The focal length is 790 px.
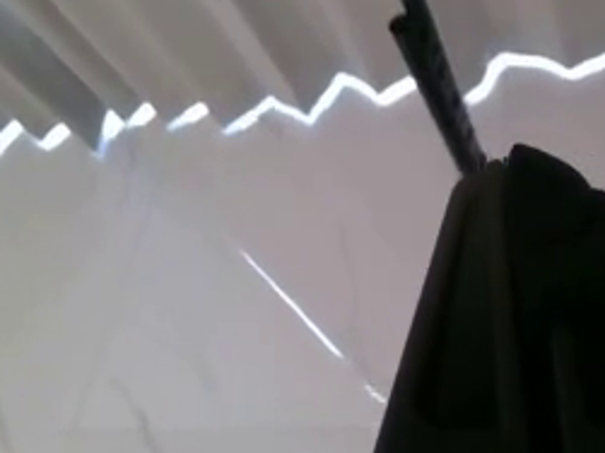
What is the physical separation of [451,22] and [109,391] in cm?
93.5

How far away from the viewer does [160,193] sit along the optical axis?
5.697 ft

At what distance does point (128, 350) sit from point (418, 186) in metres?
0.630

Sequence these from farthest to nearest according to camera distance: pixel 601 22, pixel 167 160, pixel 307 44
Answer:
1. pixel 167 160
2. pixel 307 44
3. pixel 601 22

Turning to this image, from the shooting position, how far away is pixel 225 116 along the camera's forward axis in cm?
175.4

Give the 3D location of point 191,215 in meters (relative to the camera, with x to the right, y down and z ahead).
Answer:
(-0.218, -0.023, 1.673)

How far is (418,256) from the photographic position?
138.3 centimetres

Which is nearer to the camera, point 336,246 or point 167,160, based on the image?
point 336,246

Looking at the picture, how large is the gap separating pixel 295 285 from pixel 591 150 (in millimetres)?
599

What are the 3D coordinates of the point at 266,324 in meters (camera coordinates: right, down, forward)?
(-0.059, 0.178, 1.469)

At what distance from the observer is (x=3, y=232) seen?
1870 millimetres

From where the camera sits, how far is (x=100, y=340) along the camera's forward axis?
5.273 feet

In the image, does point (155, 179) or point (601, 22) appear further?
point (155, 179)

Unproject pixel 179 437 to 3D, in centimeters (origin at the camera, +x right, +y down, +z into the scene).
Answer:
(-20.6, 36.7, 142.9)

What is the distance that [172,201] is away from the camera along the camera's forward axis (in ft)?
5.622

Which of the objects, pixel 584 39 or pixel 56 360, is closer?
pixel 584 39

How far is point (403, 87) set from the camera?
158.0cm

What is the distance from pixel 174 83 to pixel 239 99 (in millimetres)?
143

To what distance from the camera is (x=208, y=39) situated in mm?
1595

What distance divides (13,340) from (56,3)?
677 millimetres

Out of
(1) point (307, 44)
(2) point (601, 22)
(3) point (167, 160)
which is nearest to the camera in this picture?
(2) point (601, 22)

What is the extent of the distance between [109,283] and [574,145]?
37.83 inches

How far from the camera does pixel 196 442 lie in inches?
55.49
